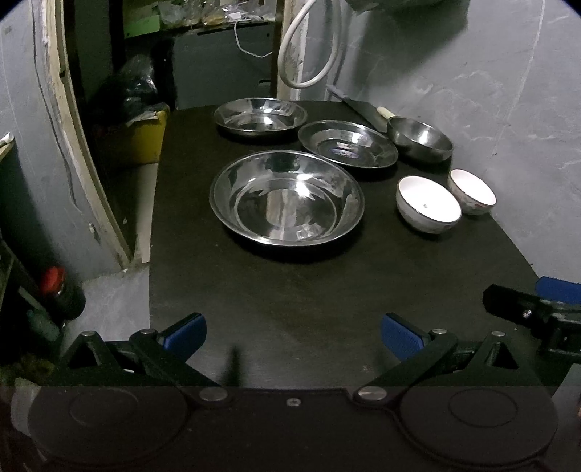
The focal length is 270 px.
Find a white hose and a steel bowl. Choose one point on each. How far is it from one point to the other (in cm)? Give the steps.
White hose: at (325, 71), depth ≈ 64.8 cm
Steel bowl: at (273, 197), depth ≈ 30.3 cm
Offset in the image plane ≈ 46.6 cm
Depth offset = 64.8 - 30.3 = 34.5 cm
Total distance = sqrt(offset in the image plane^2 + depth offset^2) = sqrt(46.6^2 + 34.5^2) = 58.0 cm
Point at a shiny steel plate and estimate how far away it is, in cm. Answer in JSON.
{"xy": [245, 117], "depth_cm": 43.9}
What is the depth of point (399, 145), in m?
0.39
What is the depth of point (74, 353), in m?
0.07
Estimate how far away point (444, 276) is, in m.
0.27
